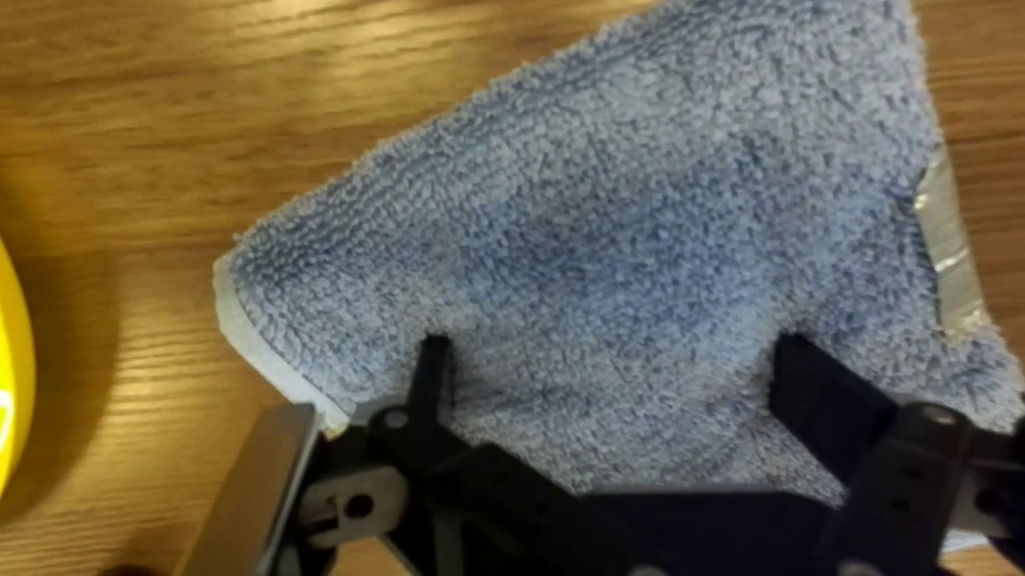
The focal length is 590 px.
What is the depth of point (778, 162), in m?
0.14
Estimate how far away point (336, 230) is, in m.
0.15
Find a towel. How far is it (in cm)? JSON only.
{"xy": [625, 223], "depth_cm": 14.9}
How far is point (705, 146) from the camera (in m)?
0.14
